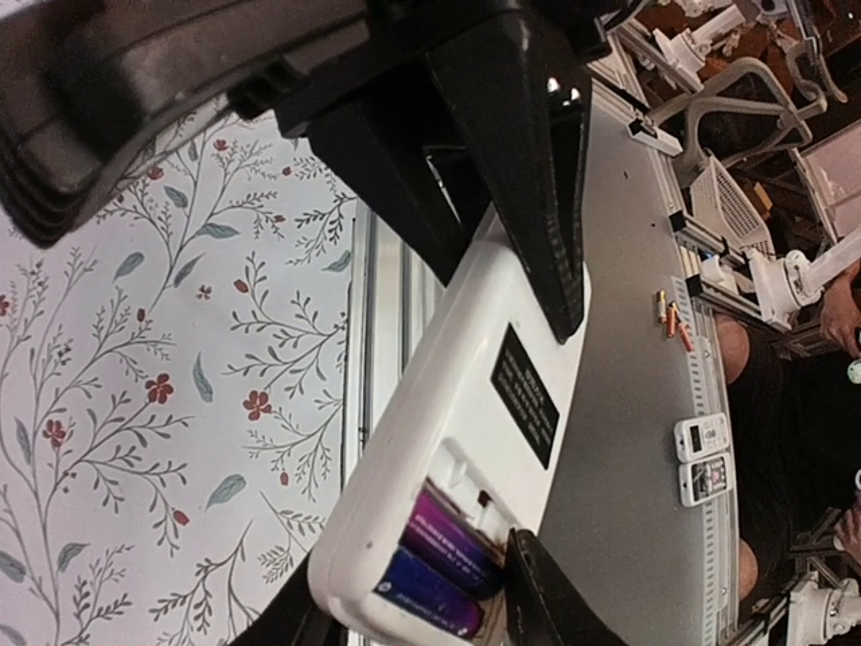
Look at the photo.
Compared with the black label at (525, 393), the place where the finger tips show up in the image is lower.
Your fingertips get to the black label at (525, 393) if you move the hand 2.1 cm to the right, 3.0 cm up and 2.1 cm forward.
